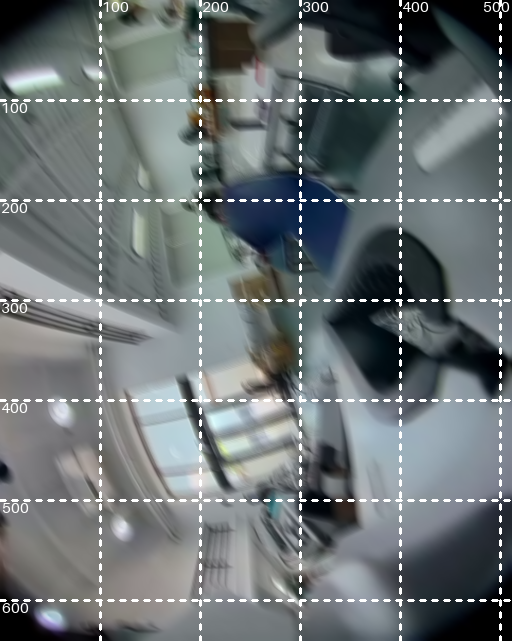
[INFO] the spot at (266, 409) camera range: 379 cm
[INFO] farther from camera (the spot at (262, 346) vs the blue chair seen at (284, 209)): the spot at (262, 346)
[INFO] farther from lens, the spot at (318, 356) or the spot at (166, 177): the spot at (166, 177)
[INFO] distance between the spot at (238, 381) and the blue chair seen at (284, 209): 381 cm
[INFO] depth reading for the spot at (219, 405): 369 cm
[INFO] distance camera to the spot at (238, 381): 385 cm
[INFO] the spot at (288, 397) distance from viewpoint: 382 cm
